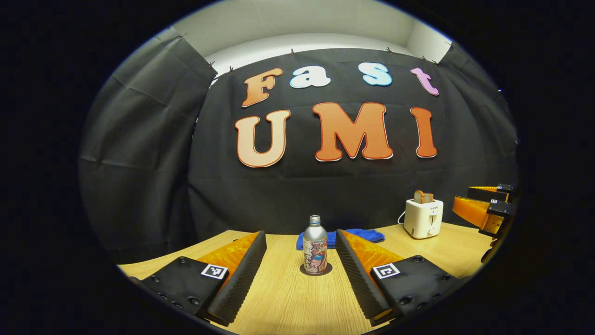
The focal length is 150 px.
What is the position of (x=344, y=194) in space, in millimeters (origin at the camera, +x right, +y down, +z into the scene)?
(213, 118, 631)

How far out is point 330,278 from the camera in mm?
284

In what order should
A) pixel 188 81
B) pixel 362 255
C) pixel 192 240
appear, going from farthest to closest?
pixel 188 81
pixel 192 240
pixel 362 255

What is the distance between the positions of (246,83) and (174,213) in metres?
1.03

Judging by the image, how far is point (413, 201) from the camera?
0.54 meters

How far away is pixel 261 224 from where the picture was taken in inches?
26.53

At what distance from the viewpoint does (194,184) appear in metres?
0.67

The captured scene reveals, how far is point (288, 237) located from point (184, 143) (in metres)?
0.80

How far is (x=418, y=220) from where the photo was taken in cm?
40.8

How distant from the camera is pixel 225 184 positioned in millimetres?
705

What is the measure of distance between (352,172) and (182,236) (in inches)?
35.33

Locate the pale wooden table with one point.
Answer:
(283, 298)

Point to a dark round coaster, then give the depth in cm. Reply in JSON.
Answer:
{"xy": [329, 269], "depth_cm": 33.0}

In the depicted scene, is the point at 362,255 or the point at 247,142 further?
the point at 247,142

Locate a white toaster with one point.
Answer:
(423, 217)

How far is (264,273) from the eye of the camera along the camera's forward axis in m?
0.32

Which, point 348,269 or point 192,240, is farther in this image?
point 192,240

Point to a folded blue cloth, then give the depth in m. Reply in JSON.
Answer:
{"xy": [372, 235], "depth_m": 0.493}

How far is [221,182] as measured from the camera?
708 millimetres

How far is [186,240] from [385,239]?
3.039 feet

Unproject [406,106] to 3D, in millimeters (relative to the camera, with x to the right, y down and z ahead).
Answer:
(639, -429, 617)
